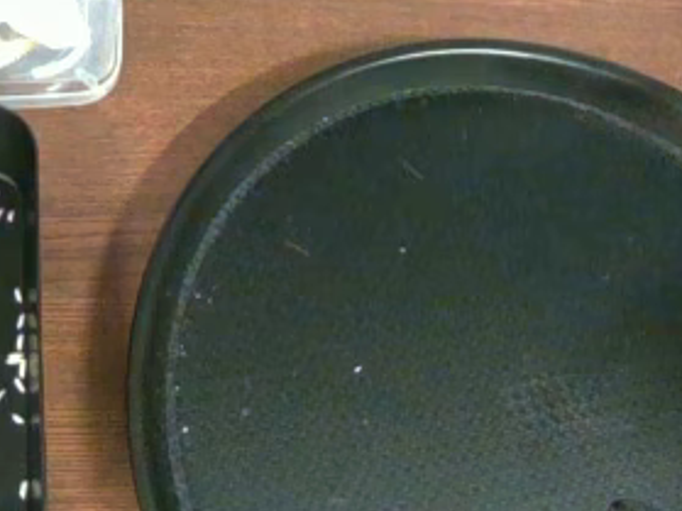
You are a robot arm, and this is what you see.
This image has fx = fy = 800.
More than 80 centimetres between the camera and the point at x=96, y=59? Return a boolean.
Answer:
false
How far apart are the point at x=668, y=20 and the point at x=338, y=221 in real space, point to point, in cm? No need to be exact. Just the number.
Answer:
25
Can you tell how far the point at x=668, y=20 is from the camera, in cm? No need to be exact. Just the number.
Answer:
49
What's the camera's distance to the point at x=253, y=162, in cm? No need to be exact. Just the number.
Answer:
37
